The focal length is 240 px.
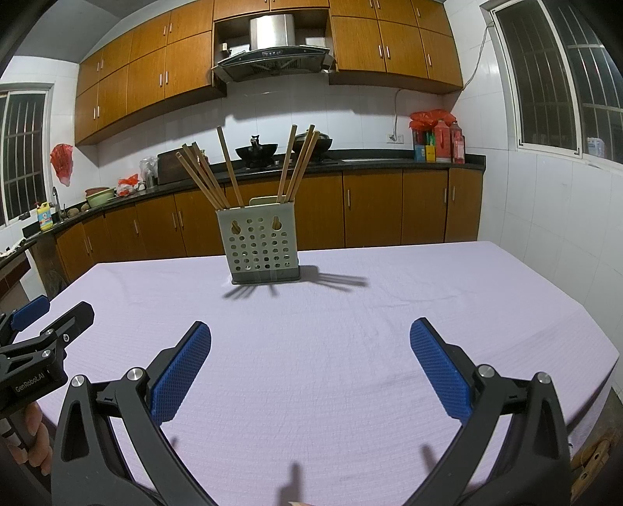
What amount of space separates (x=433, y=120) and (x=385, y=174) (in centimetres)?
84.9

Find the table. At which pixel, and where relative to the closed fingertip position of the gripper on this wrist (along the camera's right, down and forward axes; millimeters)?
[350,350], offset (47, 85, 148)

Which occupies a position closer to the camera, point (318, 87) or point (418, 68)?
point (418, 68)

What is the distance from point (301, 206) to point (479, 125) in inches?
65.49

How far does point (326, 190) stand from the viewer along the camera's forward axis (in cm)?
155.1

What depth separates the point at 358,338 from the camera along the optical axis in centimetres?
29.7

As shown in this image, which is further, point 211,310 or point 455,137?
point 455,137

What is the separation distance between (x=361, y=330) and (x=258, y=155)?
5.208ft

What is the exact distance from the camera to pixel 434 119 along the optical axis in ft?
5.496

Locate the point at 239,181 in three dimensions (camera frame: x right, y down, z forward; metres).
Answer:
(-0.473, -0.474, 1.484)

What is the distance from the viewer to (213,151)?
6.287 feet

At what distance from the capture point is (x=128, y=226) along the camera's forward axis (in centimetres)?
152.0

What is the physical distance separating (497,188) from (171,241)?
8.406 feet

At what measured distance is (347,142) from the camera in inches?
77.92

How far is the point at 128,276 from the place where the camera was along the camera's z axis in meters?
0.496

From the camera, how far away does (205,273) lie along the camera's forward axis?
0.502 meters

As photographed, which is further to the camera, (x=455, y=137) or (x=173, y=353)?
(x=455, y=137)

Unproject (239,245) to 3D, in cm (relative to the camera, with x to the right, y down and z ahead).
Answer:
(-12.9, -1.4, 41.8)
